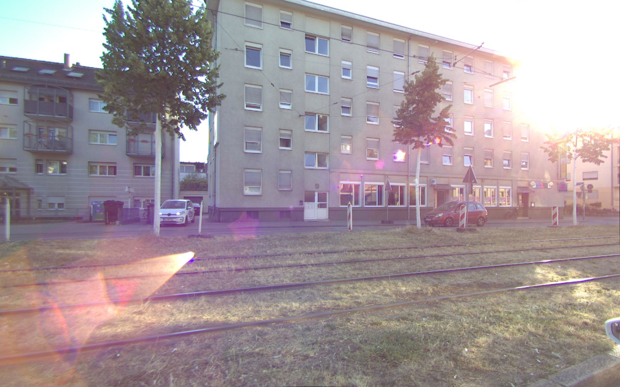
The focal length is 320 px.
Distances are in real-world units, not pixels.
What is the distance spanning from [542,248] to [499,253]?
91.0 inches

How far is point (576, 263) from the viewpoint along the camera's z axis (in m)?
7.34

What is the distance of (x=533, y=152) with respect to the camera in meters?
32.2

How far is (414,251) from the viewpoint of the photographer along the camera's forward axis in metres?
8.88

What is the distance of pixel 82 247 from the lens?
8395 millimetres

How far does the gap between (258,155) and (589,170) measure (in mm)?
54180

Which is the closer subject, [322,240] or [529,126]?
[322,240]

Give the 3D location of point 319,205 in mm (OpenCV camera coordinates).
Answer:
(552, 698, 23148)

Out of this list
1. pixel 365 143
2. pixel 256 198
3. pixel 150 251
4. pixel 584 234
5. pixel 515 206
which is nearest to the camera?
pixel 150 251

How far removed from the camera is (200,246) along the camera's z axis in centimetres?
881

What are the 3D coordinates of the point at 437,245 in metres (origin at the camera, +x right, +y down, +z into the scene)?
(3.97, 1.51, 10.05)

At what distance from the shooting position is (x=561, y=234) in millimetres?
13424

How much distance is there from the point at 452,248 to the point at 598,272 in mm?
3472

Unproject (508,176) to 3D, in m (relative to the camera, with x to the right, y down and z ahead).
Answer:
(18.90, -1.75, 30.69)

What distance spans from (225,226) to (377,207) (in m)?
12.7

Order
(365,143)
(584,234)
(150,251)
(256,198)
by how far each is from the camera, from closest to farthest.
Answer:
(150,251) < (584,234) < (256,198) < (365,143)

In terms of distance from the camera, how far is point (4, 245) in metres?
8.09

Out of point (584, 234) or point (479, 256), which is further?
point (584, 234)

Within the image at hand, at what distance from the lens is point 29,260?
6985 millimetres

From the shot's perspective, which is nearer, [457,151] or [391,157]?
[391,157]

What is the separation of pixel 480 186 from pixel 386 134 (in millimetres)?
11118

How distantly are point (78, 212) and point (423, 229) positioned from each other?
28852 mm

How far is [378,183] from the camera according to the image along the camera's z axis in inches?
1012
